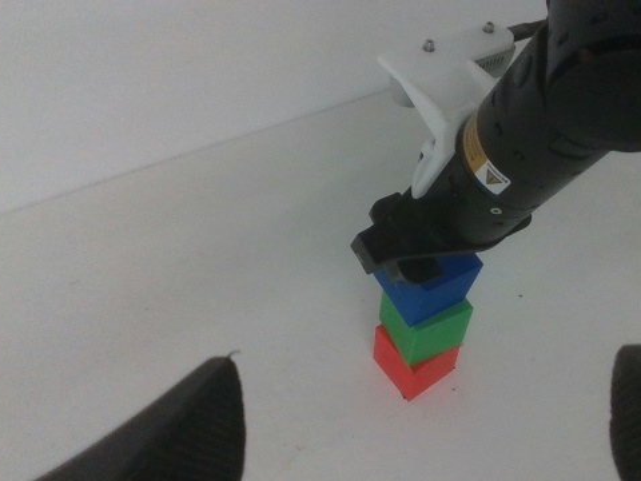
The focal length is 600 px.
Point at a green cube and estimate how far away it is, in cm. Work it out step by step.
Location: (426, 340)
Endpoints: (386, 329), (463, 334)
Size in pixels = √((463 − 386)² + (334 − 329)²) = 77 px
Physical size ≈ 5.9 cm
Depth = focal length × physical size ÷ size in pixels = 600 × 5.9 ÷ 77 = 46.0 cm
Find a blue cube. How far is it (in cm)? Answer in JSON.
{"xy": [421, 299], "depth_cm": 40.3}
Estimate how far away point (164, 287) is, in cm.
56.0
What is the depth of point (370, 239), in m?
0.348
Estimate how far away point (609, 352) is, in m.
0.553
